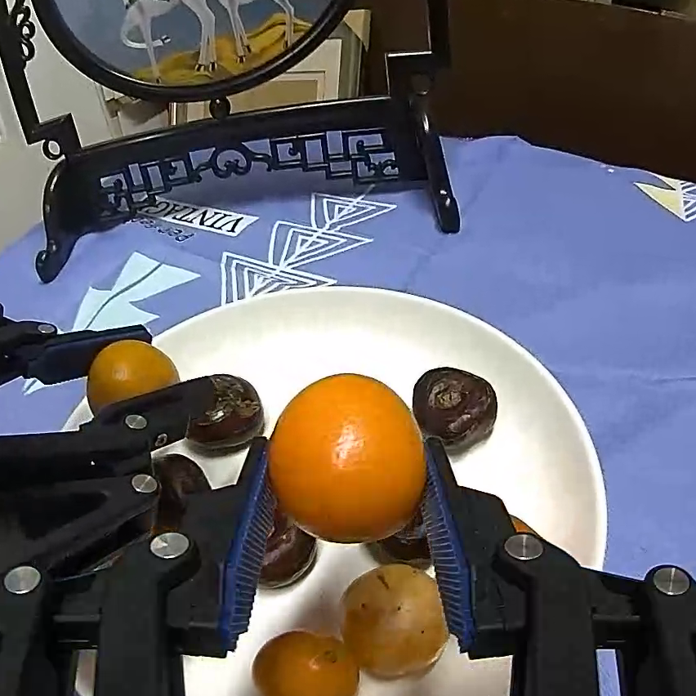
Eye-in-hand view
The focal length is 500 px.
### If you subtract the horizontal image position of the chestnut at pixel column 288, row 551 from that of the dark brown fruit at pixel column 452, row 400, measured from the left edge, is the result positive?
Yes

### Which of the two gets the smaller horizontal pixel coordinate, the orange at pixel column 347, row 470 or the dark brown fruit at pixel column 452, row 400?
The orange

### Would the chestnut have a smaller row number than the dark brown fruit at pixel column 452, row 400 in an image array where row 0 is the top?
No

